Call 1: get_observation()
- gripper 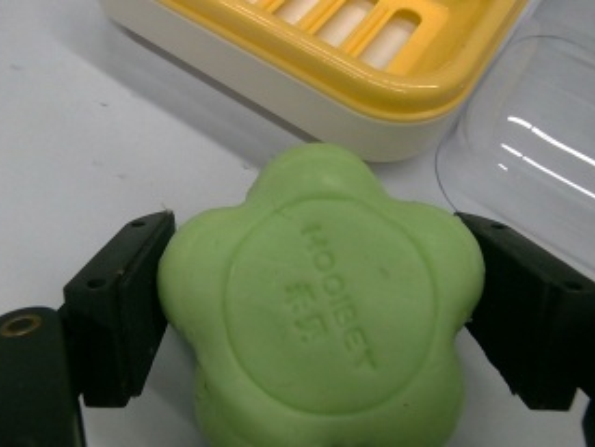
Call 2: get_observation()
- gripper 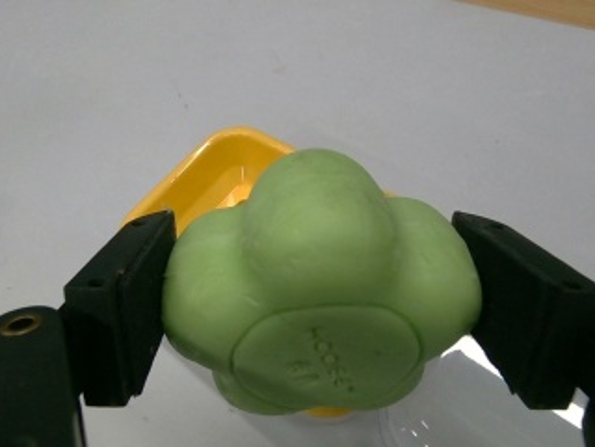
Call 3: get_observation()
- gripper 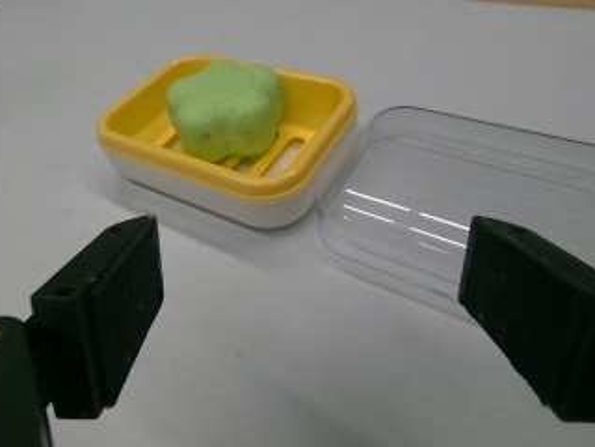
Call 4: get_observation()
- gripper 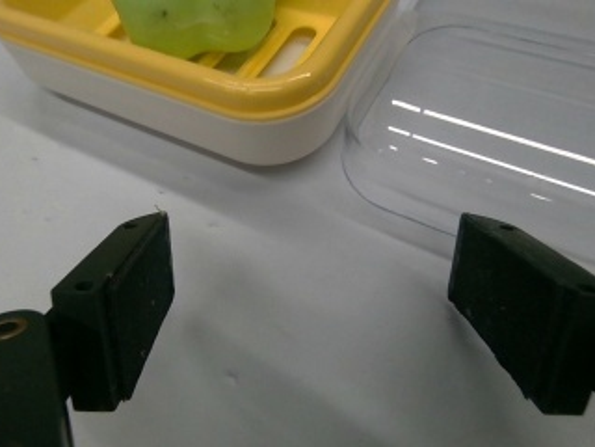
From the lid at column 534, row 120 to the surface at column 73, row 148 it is 16.2 cm.
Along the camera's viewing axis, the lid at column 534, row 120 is 14.0 cm out.
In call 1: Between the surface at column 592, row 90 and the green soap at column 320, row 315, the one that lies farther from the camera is the surface at column 592, row 90.
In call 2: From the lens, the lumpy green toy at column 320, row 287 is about 6.5 cm away.
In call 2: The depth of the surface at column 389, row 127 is 24.6 cm.
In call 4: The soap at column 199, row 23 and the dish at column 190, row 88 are 3.5 cm apart.
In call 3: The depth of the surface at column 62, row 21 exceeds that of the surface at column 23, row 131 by 12.8 cm.
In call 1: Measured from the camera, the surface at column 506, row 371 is 7.9 cm away.
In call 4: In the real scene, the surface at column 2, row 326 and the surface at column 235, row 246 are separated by 6.7 cm, point to point.
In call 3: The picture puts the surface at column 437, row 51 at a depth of 30.5 cm.
